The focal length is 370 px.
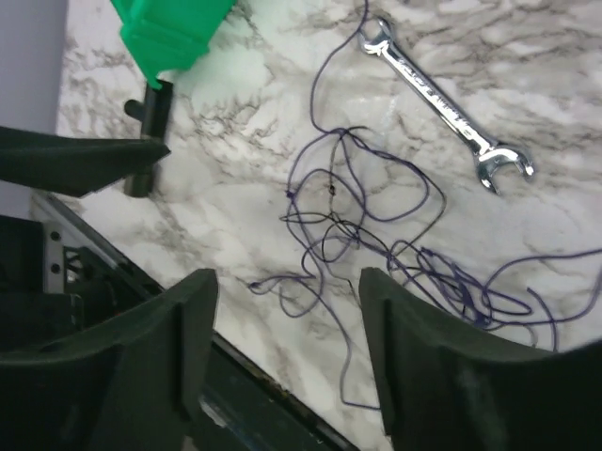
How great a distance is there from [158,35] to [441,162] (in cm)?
25.3

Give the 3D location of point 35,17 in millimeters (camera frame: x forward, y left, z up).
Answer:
(532, 390, 306)

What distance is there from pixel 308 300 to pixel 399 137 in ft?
0.480

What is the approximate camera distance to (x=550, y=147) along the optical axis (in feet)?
0.660

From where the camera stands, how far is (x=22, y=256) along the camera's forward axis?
7.99 inches

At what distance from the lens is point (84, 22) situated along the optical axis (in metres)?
0.484

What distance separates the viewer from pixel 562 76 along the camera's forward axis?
0.642ft

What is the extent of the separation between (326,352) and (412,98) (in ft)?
0.663

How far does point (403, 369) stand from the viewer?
92 mm

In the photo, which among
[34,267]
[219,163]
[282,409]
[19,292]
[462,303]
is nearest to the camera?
[19,292]

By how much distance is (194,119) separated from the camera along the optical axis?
370mm

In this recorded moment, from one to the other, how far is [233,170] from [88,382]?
0.295m

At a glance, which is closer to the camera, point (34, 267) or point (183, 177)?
point (34, 267)

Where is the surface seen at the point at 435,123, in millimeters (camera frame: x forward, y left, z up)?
(236, -84, 67)

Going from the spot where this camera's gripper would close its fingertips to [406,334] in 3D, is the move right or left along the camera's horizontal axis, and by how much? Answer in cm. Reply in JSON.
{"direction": "right", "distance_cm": 3.1}

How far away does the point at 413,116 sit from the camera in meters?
0.244

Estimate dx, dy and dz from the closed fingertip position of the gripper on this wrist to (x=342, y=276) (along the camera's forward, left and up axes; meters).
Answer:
(0.135, -0.036, -0.018)

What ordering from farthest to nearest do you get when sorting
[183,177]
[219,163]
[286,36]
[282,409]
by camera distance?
[183,177] → [219,163] → [282,409] → [286,36]

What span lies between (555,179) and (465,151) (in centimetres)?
5.1

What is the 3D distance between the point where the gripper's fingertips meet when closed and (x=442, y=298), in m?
0.137

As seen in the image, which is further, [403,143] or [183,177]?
[183,177]

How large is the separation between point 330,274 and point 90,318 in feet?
1.053

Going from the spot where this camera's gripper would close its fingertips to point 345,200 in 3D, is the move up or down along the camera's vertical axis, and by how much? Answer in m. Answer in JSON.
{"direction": "up", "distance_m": 0.040}

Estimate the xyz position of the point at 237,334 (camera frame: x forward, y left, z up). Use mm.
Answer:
(357, 64, -103)

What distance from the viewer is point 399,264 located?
10.12 inches

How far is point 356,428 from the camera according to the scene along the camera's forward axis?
0.287 meters

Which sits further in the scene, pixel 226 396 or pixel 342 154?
pixel 226 396
